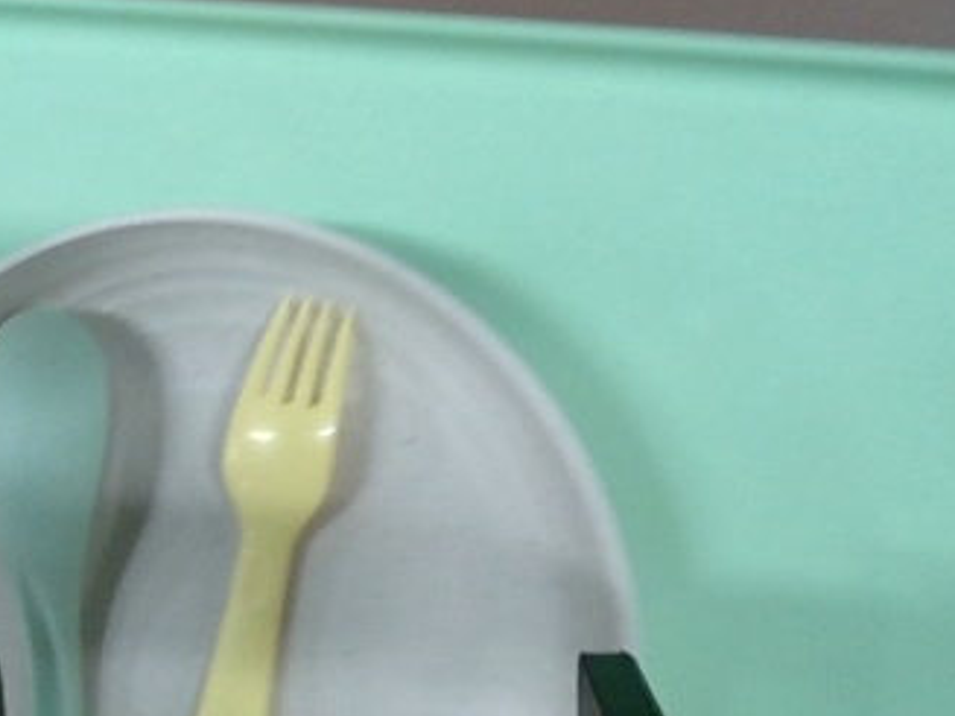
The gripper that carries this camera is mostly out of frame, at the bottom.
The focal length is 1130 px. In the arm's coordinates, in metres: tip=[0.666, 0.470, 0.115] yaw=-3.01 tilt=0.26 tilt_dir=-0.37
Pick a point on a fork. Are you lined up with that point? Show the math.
Fork: at (284, 419)
Spot straight below the gripper: (418, 534)
Error right in the picture: about -0.029 m
Error up in the picture: about 0.028 m
Picture right, in the arm's axes = (cos(yaw), sin(yaw)) = (cos(-3.01), sin(-3.01)) = (-0.991, -0.131)
Picture up, in the arm's axes = (-sin(yaw), cos(yaw)) = (0.131, -0.991)
Move = error right * picture right + error up * picture up = -0.029 * (-0.991, -0.131) + 0.028 * (0.131, -0.991) = (0.032, -0.024) m
Target = tip + move = (0.666, 0.470) + (0.032, -0.024) = (0.698, 0.446) m
Length of the move = sqrt(0.032^2 + (-0.024)^2) = 0.040 m
Lined up (within 0.02 m)? 0.040 >= 0.02, so no
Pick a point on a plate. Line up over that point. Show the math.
Plate: at (459, 577)
Spot straight below the gripper: (418, 534)
Error right in the picture: about 0.010 m
Error up in the picture: about -0.010 m
Picture right, in the arm's axes = (cos(yaw), sin(yaw)) = (cos(-3.01), sin(-3.01)) = (-0.991, -0.131)
Picture up, in the arm's axes = (-sin(yaw), cos(yaw)) = (0.131, -0.991)
Move = error right * picture right + error up * picture up = 0.010 * (-0.991, -0.131) + (-0.010) * (0.131, -0.991) = (-0.011, 0.009) m
Target = tip + move = (0.666, 0.470) + (-0.011, 0.009) = (0.655, 0.479) m
Length of the move = sqrt((-0.011)^2 + 0.009^2) = 0.014 m
Lined up to begin with (within 0.02 m)? 0.014 < 0.02, so yes
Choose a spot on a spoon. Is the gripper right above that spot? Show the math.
Spoon: at (39, 390)
Spot straight below the gripper: (418, 534)
Error right in the picture: about -0.082 m
Error up in the picture: about 0.035 m
Picture right, in the arm's axes = (cos(yaw), sin(yaw)) = (cos(-3.01), sin(-3.01)) = (-0.991, -0.131)
Picture up, in the arm's axes = (-sin(yaw), cos(yaw)) = (0.131, -0.991)
Move = error right * picture right + error up * picture up = -0.082 * (-0.991, -0.131) + 0.035 * (0.131, -0.991) = (0.086, -0.024) m
Target = tip + move = (0.666, 0.470) + (0.086, -0.024) = (0.752, 0.446) m
Length of the move = sqrt(0.086^2 + (-0.024)^2) = 0.089 m
Lined up (within 0.02 m)? 0.089 >= 0.02, so no
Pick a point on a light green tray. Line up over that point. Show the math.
Light green tray: at (906, 337)
Spot straight below the gripper: (418, 534)
Error right in the picture: about 0.109 m
Error up in the picture: about 0.046 m
Picture right, in the arm's axes = (cos(yaw), sin(yaw)) = (cos(-3.01), sin(-3.01)) = (-0.991, -0.131)
Picture up, in the arm's axes = (-sin(yaw), cos(yaw)) = (0.131, -0.991)
Move = error right * picture right + error up * picture up = 0.109 * (-0.991, -0.131) + 0.046 * (0.131, -0.991) = (-0.102, -0.060) m
Target = tip + move = (0.666, 0.470) + (-0.102, -0.060) = (0.564, 0.410) m
Length of the move = sqrt((-0.102)^2 + (-0.060)^2) = 0.118 m
Lined up to begin with (within 0.02 m)? 0.118 >= 0.02, so no
